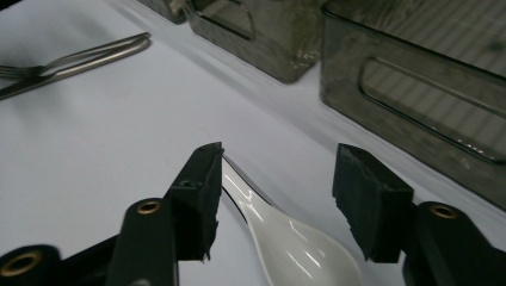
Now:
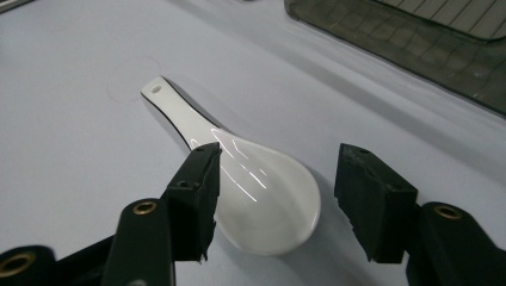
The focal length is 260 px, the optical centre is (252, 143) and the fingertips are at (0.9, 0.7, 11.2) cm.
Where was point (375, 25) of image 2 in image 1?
[396, 121]
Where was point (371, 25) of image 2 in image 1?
[393, 121]
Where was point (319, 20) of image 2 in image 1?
[349, 111]
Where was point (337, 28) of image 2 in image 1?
[364, 119]
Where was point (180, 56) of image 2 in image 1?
[229, 130]
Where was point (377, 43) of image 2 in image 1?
[400, 137]
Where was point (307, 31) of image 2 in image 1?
[339, 118]
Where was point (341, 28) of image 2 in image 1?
[368, 119]
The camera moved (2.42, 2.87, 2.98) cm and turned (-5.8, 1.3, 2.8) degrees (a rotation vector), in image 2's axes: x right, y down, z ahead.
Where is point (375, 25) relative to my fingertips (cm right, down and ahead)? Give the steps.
Same point in image 1: (396, 121)
Lens distortion: small
With the camera's turn undone = (396, 121) rotated by (5.8, -1.3, -2.8) degrees = (389, 88)
Shift in y = 88 - 25 = 63 px
Pixels from centre = 88 - 143 = -55 px
Depth = (focal length * move down - pixels from centre * move ahead) / shift = (260 * 2.87 - (-55) * 2.98) / 63 = (746.2 - (-163.9)) / 63 = 910.1 / 63 = 14.4 cm
Right of the camera = (x - centre x) * depth / focal length = (375 - 252) * 14.4 / 260 = 6.8 cm
Down from the camera = (y - centre y) * depth / focal length = (25 - 143) * 14.4 / 260 = -6.5 cm
From the fingertips = (right, down, depth) - fingertips = (6.8, -6.5, 14.4) - (0.9, 0.7, 11.2) = (5.9, -7.2, 3.2) cm
Would the fingertips close on that exact spot? no
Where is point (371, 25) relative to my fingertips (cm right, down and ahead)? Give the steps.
Same point in image 1: (393, 121)
Lens distortion: small
With the camera's turn undone = (393, 121) rotated by (5.8, -1.3, -2.8) degrees = (386, 88)
Shift in y = 88 - 25 = 63 px
Pixels from centre = 88 - 143 = -55 px
Depth = (focal length * move down - pixels from centre * move ahead) / shift = (260 * 2.87 - (-55) * 2.98) / 63 = (746.2 - (-163.9)) / 63 = 910.1 / 63 = 14.4 cm
Right of the camera = (x - centre x) * depth / focal length = (371 - 252) * 14.4 / 260 = 6.6 cm
Down from the camera = (y - centre y) * depth / focal length = (25 - 143) * 14.4 / 260 = -6.5 cm
From the fingertips = (right, down, depth) - fingertips = (6.6, -6.5, 14.4) - (0.9, 0.7, 11.2) = (5.7, -7.2, 3.2) cm
Would the fingertips close on that exact spot? no
